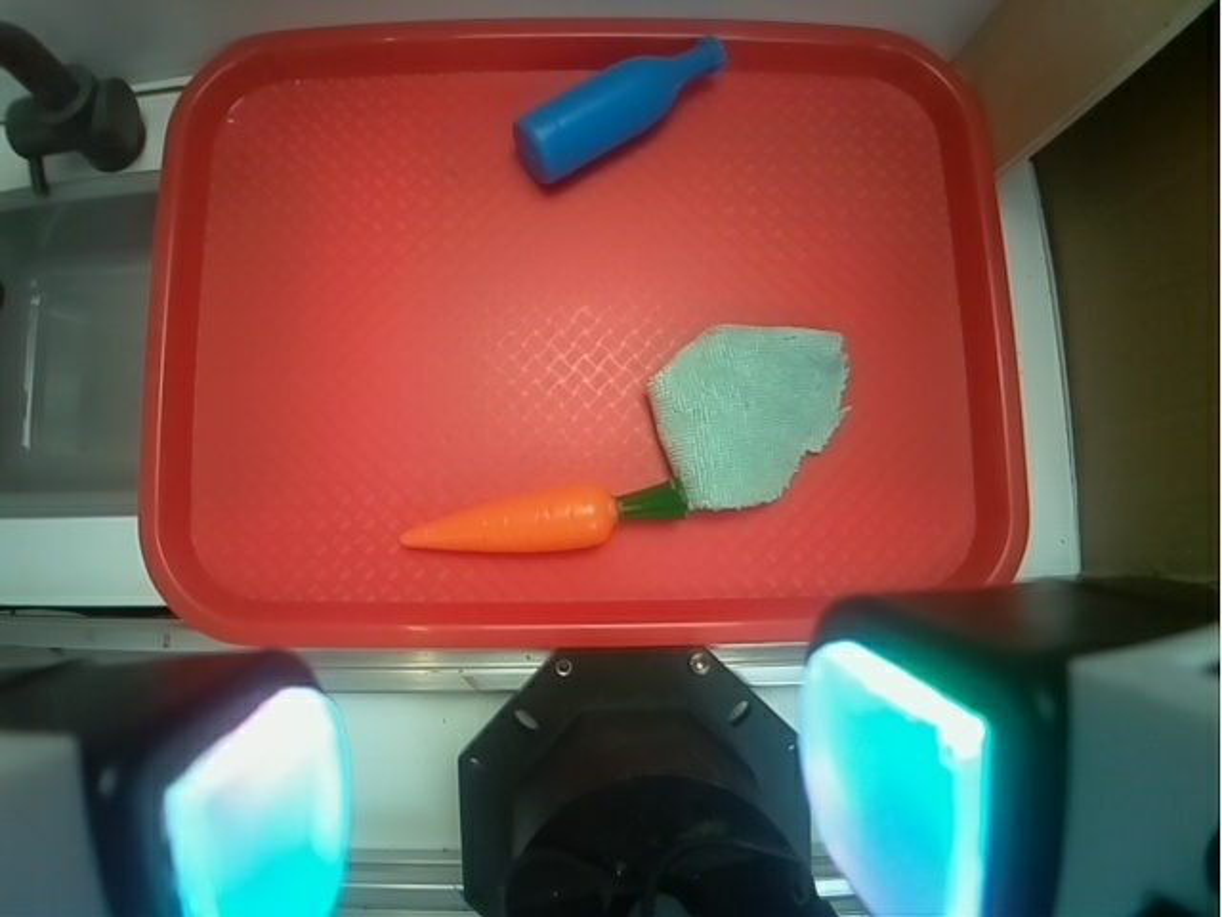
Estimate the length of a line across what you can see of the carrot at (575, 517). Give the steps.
Actual size ≈ 12.4 cm
Endpoints: (401, 536), (686, 505)
Size in the image = √((686 − 401)² + (536 − 505)²) = 287 px
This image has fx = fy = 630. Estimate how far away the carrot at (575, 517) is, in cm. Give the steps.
Depth = focal length × actual size / size in the image = 630 × 12.4 / 287 = 27.2 cm
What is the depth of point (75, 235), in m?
0.30
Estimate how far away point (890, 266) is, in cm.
30.6
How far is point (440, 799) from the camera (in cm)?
28.0
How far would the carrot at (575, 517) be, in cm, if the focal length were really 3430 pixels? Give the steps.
Depth = focal length × actual size / size in the image = 3430 × 12.4 / 287 = 148.2 cm
